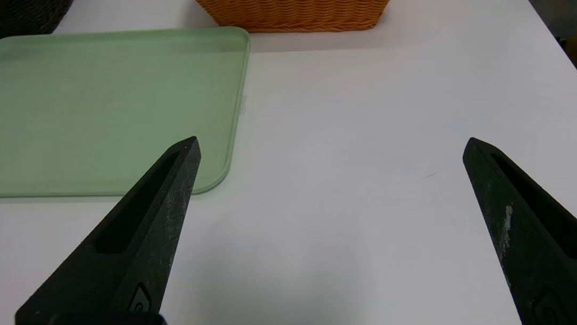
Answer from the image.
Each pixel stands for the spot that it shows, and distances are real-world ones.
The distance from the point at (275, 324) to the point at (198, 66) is 0.330 metres.
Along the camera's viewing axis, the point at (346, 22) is 0.460 metres out.
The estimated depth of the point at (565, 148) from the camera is 0.334 metres.
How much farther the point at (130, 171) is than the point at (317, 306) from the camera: 0.092 metres.
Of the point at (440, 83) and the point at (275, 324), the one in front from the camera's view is the point at (275, 324).
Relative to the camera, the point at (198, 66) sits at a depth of 0.452 metres.
